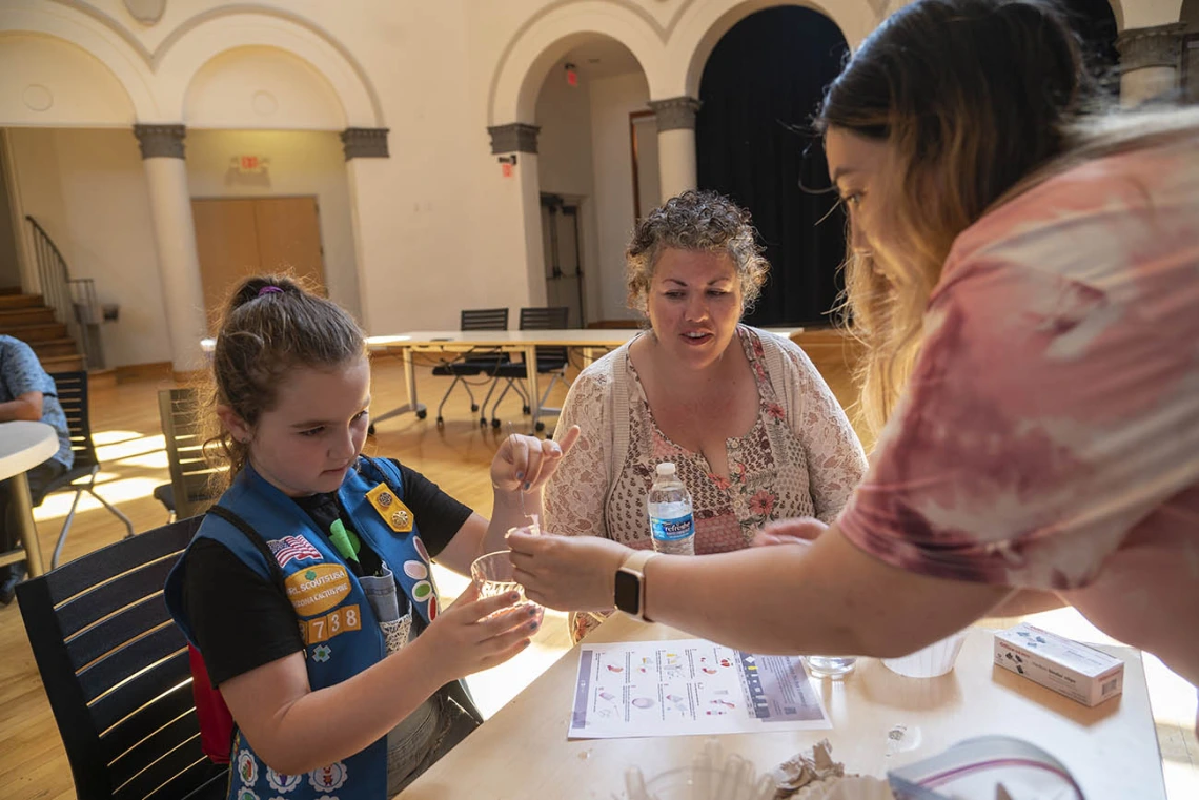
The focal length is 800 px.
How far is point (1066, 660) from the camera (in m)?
1.09
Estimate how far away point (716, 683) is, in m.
1.15
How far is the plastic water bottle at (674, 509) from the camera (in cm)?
174.2
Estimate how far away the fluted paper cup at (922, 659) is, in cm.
113.4
